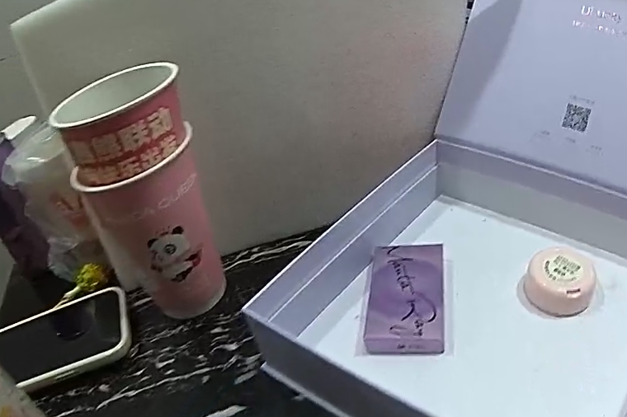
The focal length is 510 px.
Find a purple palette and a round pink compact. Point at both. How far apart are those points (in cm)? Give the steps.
Purple palette: pixel (408, 300), depth ≈ 33.4 cm
Round pink compact: pixel (561, 283), depth ≈ 32.4 cm
Gap in the image plane ≈ 10.3 cm
Depth gap = 33.4 - 32.4 = 1.0 cm
Straight-line distance = √(gap in the image plane² + depth gap²) = √(10.3² + 1.0²) = 10.3 cm
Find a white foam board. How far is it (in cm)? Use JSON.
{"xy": [256, 53], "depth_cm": 31.9}
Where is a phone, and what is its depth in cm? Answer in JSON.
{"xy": [66, 337], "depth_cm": 33.8}
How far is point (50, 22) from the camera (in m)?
0.254
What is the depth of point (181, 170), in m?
0.295
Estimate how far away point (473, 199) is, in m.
0.422
